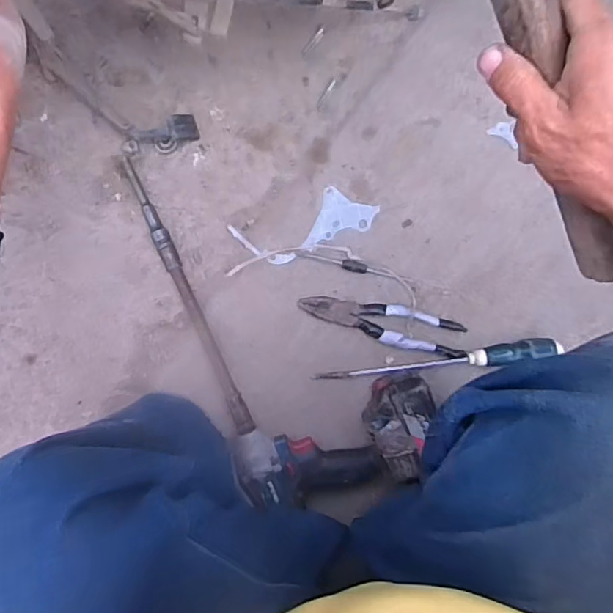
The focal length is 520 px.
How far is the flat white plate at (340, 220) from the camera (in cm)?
64.2
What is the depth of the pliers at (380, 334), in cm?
64.5
